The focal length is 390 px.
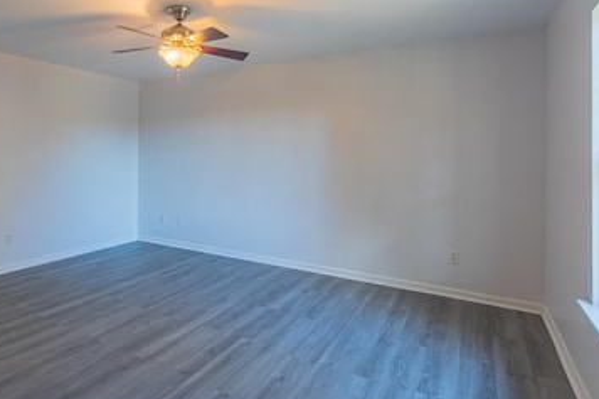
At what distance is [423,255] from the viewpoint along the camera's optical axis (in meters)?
4.49

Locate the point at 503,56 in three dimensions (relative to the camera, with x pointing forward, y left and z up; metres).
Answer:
(4.00, -1.82, 1.38)

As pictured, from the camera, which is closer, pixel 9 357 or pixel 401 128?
pixel 9 357

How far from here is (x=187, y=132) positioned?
545cm

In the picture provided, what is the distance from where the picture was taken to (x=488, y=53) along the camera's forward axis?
13.3 feet

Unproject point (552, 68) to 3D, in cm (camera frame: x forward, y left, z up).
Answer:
(357, -196, 111)

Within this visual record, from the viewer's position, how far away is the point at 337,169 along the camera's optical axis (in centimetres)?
470

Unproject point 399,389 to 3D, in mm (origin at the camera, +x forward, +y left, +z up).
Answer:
(2703, -536, -1114)

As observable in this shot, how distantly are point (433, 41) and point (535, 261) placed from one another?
7.39 feet

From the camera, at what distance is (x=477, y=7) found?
10.7 ft

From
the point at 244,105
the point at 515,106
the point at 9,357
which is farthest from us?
the point at 244,105

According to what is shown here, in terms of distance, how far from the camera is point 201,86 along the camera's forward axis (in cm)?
526

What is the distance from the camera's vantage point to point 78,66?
14.8ft

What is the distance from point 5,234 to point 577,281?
5189 mm

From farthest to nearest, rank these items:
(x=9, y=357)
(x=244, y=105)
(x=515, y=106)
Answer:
(x=244, y=105)
(x=515, y=106)
(x=9, y=357)

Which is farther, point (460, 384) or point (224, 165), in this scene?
point (224, 165)

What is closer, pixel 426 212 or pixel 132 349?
pixel 132 349

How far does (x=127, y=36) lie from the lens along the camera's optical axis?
3.37 metres

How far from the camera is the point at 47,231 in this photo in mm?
4536

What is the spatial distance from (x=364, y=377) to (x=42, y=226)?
4.08 meters

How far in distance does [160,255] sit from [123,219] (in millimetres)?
1020

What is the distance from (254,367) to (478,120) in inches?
122

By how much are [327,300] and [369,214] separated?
3.63ft
